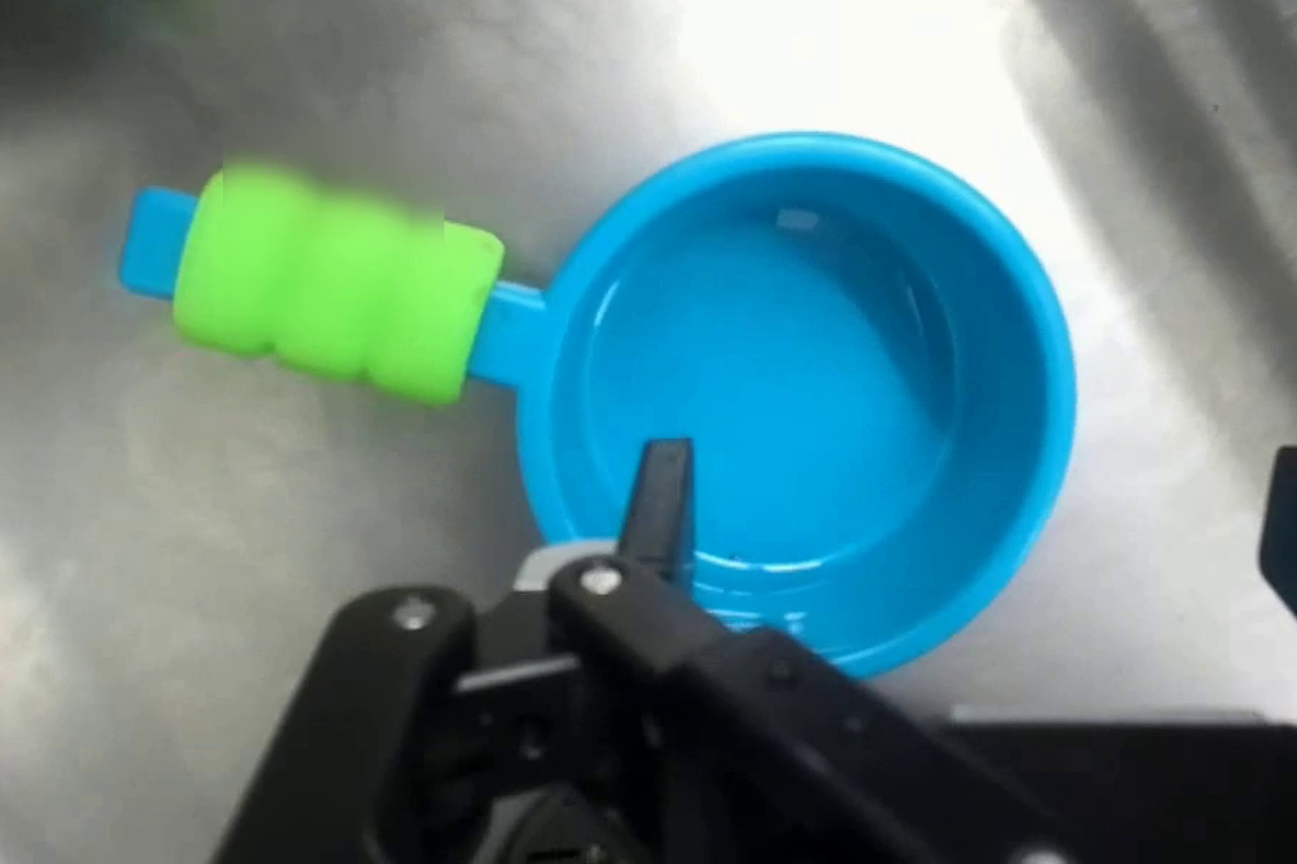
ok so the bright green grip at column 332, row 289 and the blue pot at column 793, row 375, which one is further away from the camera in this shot blue pot
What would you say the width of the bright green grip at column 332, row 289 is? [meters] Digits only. 0.035
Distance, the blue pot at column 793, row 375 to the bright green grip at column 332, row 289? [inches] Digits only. 4.0
